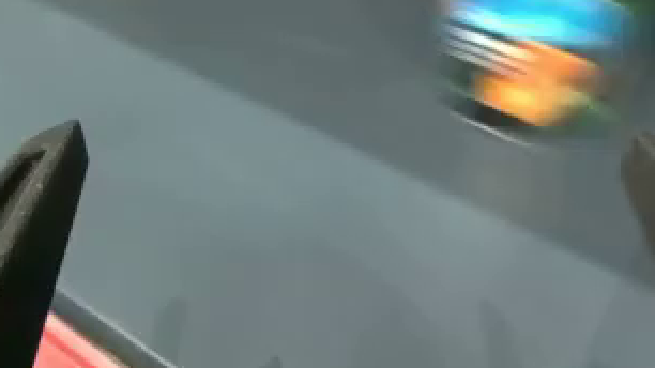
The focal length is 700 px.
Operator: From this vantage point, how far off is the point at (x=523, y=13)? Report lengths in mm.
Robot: About 240 millimetres.
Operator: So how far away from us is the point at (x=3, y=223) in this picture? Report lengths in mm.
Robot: About 96 millimetres.
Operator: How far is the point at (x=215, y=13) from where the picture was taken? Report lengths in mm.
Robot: About 325 millimetres.
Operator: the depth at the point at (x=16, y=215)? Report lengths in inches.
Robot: About 3.8 inches.
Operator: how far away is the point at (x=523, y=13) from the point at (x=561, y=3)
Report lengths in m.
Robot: About 0.013 metres.
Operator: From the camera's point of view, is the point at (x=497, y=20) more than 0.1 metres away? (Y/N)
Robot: Y.
